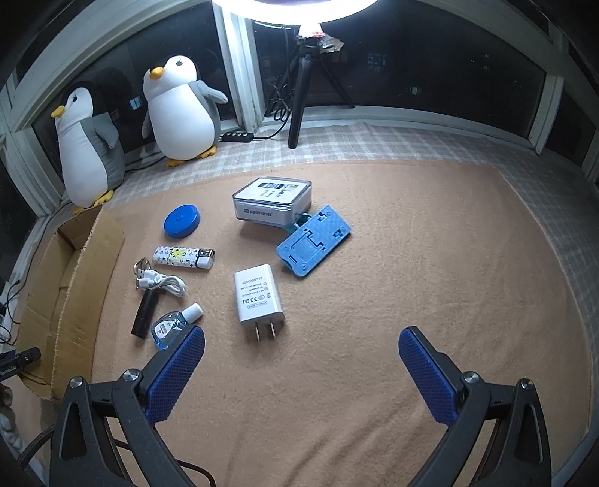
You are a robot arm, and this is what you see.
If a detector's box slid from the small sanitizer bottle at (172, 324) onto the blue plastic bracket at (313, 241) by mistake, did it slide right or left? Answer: right
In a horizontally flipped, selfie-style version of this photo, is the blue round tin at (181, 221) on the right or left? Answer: right
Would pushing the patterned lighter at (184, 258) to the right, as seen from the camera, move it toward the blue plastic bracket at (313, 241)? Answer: yes
